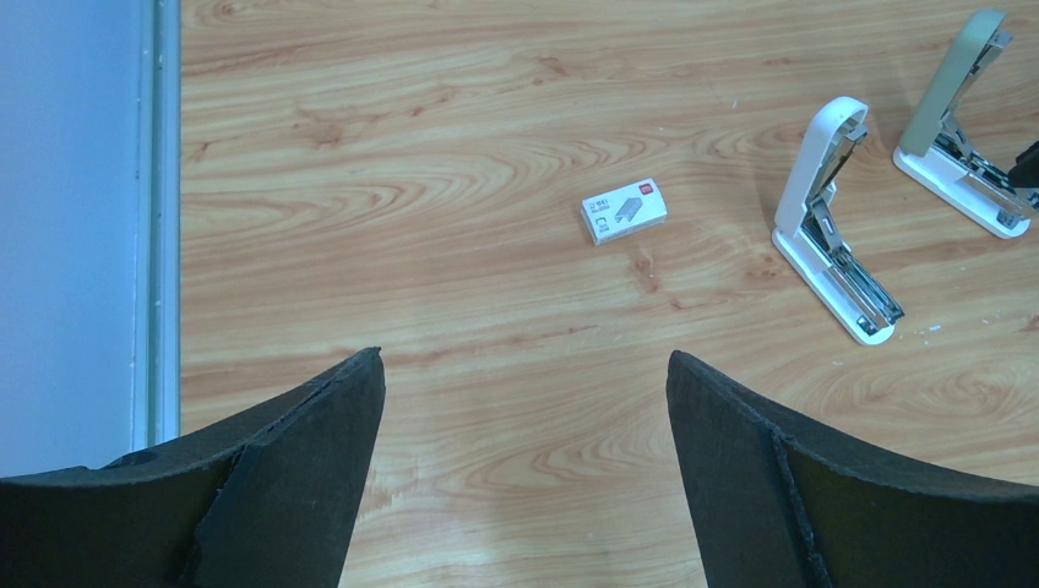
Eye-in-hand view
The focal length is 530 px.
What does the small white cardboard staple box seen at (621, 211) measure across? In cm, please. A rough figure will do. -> 3cm
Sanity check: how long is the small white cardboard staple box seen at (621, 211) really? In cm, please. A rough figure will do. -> 6cm
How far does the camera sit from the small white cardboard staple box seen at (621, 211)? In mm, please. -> 370mm
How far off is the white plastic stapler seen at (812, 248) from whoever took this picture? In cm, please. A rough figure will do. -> 36cm
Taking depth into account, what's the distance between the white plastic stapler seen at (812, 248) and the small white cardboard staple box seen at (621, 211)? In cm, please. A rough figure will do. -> 13cm
